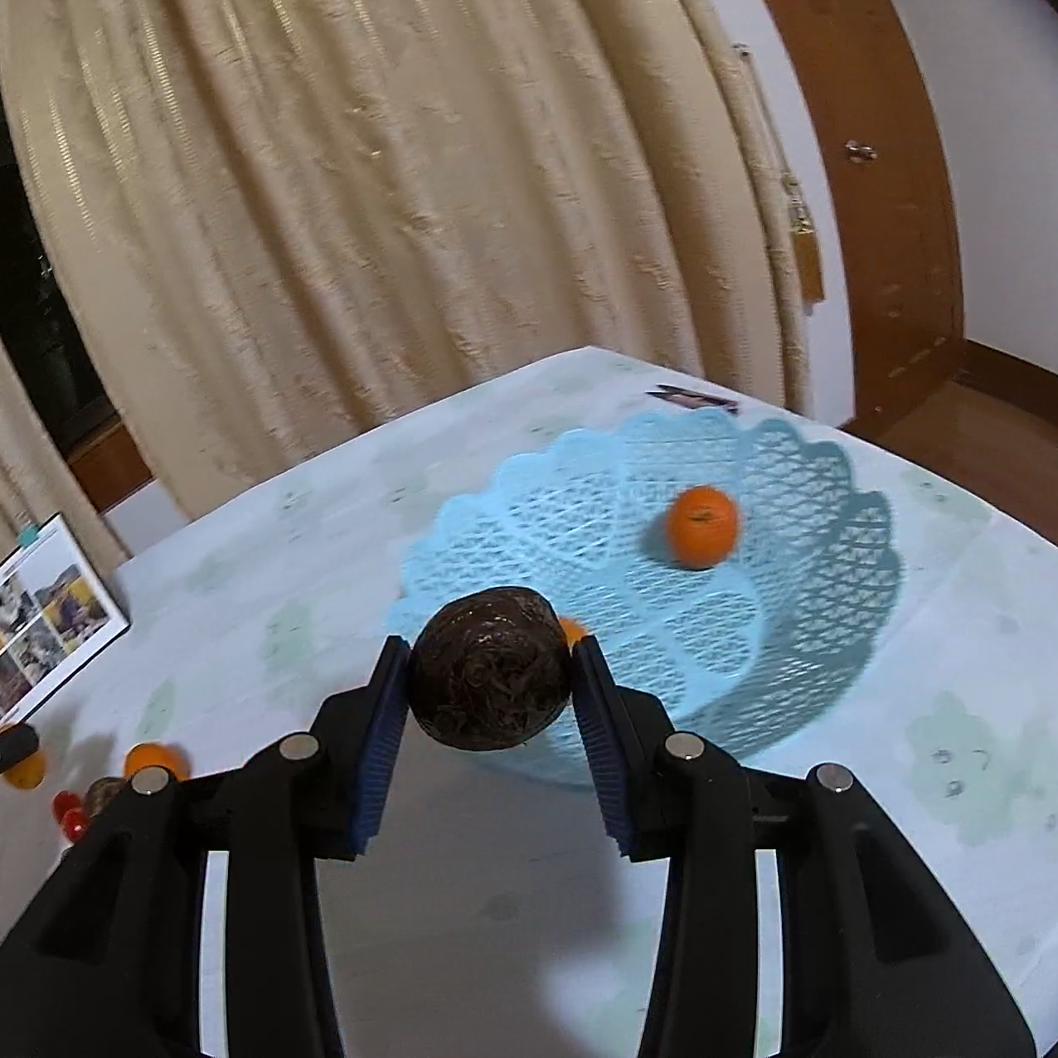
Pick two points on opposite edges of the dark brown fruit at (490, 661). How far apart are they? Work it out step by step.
Real span ≈ 3.8 cm
Endpoints: (490, 589), (490, 749)
Span in the image = 749 − 589 = 160 px
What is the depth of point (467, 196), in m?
0.678
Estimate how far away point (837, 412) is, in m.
1.208
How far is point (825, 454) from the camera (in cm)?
19.2
